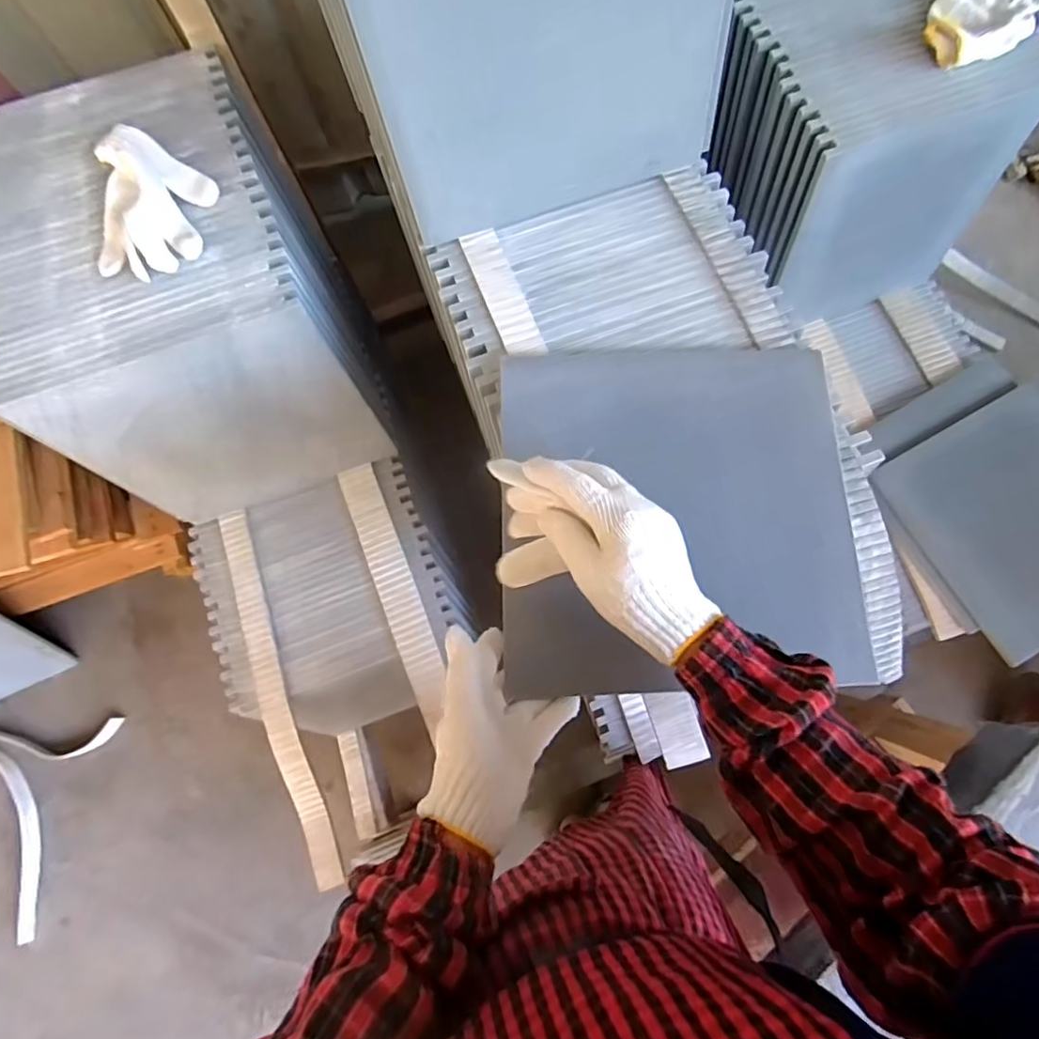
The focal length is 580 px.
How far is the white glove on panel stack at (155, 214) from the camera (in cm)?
57.6
